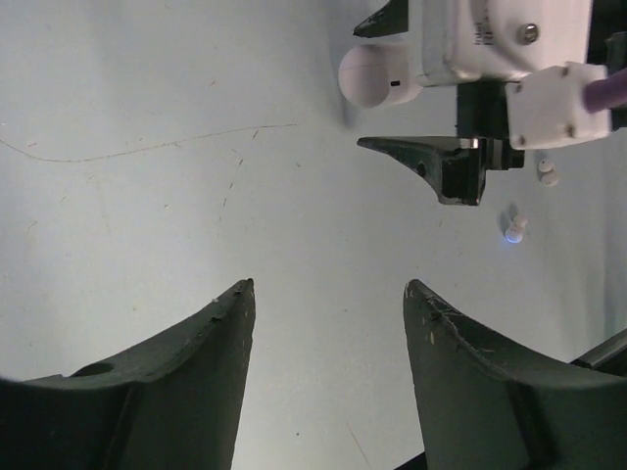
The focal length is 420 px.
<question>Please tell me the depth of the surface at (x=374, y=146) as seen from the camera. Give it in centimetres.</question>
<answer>26.1 cm</answer>
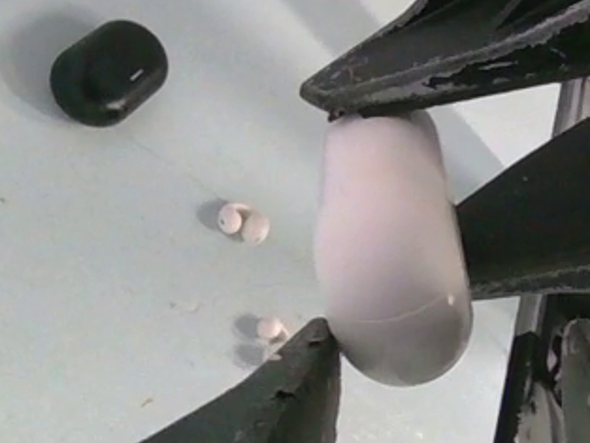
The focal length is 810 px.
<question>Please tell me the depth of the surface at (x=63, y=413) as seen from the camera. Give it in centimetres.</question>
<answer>35.9 cm</answer>
